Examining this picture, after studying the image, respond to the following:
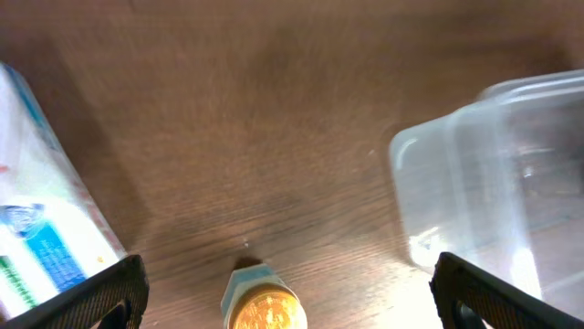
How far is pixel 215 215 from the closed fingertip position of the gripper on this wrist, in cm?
11.2

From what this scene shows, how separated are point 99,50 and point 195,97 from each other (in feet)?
0.208

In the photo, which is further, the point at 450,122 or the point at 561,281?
the point at 561,281

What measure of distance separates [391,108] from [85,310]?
0.752ft

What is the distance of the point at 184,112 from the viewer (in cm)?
19.6

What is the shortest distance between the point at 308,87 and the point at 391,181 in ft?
0.320

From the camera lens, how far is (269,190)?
0.207 metres

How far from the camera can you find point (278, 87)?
0.215 metres

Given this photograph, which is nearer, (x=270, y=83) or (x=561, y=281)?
(x=270, y=83)

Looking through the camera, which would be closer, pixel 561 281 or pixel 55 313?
pixel 55 313

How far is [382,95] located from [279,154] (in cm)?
9.9

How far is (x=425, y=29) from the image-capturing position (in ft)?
0.842

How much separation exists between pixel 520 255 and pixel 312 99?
237mm

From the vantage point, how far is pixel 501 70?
0.278 meters

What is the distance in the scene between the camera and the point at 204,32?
20.3 cm

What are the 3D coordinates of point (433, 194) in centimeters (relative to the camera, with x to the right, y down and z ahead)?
(11.7, 2.4, 24.5)

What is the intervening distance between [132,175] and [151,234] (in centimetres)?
3.8

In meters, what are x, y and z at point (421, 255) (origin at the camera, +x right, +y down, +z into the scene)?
(0.103, 0.072, 0.237)

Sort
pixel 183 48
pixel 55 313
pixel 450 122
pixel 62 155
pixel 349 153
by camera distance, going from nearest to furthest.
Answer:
pixel 55 313, pixel 62 155, pixel 183 48, pixel 349 153, pixel 450 122

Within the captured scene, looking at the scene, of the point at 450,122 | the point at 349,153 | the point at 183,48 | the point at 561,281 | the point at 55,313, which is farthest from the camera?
the point at 561,281

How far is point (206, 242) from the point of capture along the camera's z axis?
0.193 m

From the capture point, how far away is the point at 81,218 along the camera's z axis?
152 millimetres

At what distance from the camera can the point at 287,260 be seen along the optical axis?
20.7cm

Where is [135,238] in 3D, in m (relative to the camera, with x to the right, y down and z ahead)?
(-0.097, 0.045, 0.181)

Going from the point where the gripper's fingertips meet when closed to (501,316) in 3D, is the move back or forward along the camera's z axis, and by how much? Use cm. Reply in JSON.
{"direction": "back", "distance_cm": 2.9}

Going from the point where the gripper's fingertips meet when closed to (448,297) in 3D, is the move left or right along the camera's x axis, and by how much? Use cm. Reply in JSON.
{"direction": "right", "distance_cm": 4.7}

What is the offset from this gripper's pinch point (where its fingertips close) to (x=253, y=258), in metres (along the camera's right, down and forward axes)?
(-0.026, 0.029, 0.105)
